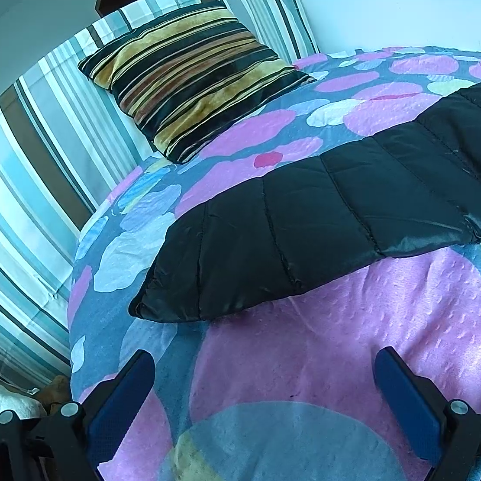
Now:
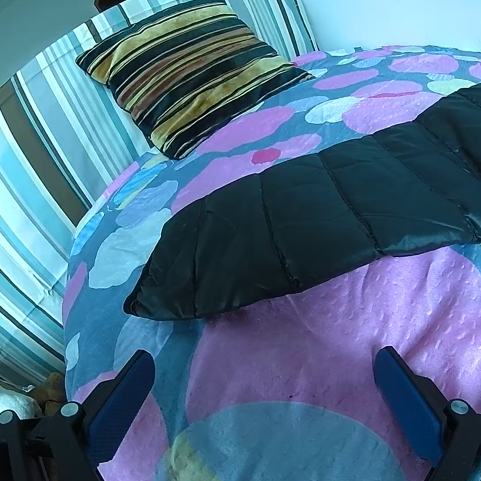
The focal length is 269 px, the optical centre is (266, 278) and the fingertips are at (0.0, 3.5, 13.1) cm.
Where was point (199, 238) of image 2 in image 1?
[202, 242]
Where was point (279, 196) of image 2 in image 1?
[282, 199]
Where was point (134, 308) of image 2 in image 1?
[139, 311]
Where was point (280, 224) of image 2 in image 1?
[282, 227]
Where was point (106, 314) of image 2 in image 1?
[111, 316]
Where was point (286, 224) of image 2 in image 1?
[289, 227]
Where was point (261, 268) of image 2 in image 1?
[264, 270]
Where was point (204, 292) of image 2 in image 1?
[208, 294]
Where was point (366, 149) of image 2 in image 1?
[367, 151]
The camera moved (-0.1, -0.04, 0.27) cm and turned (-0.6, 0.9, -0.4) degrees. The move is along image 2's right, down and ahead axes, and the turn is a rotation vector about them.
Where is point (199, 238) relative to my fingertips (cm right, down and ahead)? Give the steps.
Match in image 1: (202, 242)
Lens distortion: small
Without the rotation = (202, 242) rotated by (0.6, -0.9, 0.4) degrees = (198, 239)
Shift in x = 198 - 199 = -1 px, too small to triangulate
Depth ≈ 16.9 cm
Right of the camera ≈ -4.4 cm
Down from the camera ≈ -2.5 cm
Offset = (right, down, depth) - fingertips = (-4.4, -2.5, 16.9) - (0.0, 3.5, 13.1) = (-4.4, -6.0, 3.8) cm
Between the fingers? no
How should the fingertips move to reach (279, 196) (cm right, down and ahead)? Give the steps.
Match in image 1: (282, 199)
Lens distortion: small
Without the rotation = (282, 199) rotated by (0.6, -0.9, 0.4) degrees = (278, 196)
Shift in x = 278 - 279 = -1 px, too small to triangulate
Depth ≈ 16.6 cm
Right of the camera ≈ 0.9 cm
Down from the camera ≈ -5.2 cm
Offset = (right, down, depth) - fingertips = (0.9, -5.2, 16.6) - (0.0, 3.5, 13.1) = (0.9, -8.7, 3.5) cm
Between the fingers? no
